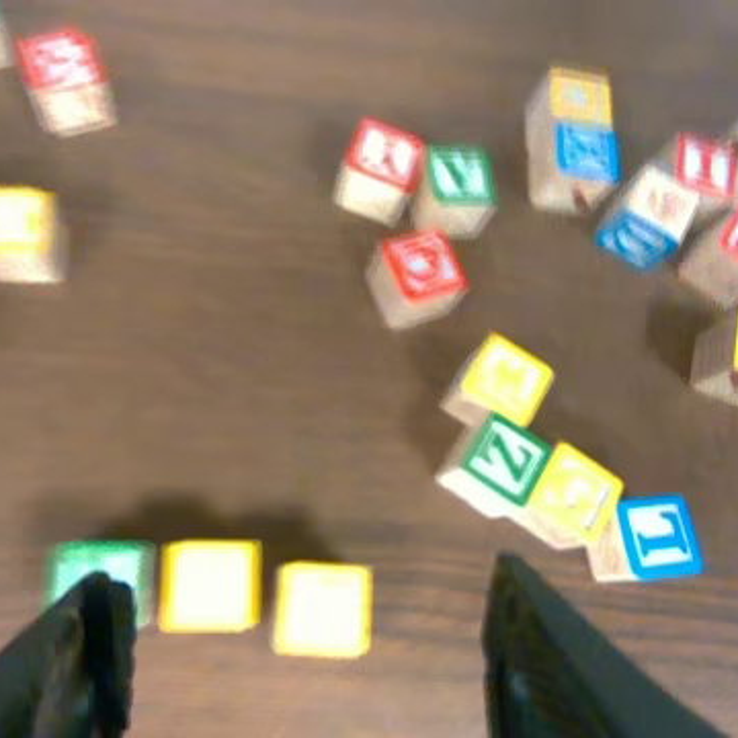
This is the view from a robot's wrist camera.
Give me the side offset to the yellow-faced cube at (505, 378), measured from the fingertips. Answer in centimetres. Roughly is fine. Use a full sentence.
For the fingers to line up with the yellow-faced cube at (505, 378), the hand should shift 9 cm to the right.
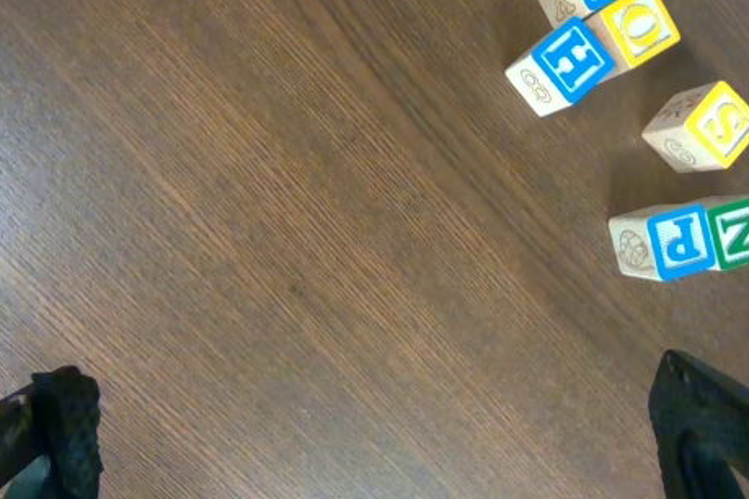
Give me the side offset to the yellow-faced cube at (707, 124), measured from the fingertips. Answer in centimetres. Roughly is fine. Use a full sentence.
For the fingers to line up with the yellow-faced cube at (707, 124), the hand should shift 16 cm to the right.
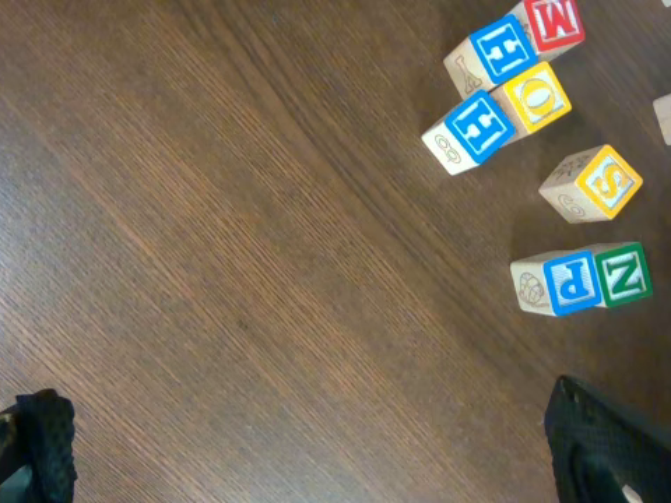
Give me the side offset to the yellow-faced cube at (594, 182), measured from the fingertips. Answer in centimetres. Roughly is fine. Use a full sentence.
For the fingers to line up with the yellow-faced cube at (594, 182), the hand should shift 16 cm to the right.
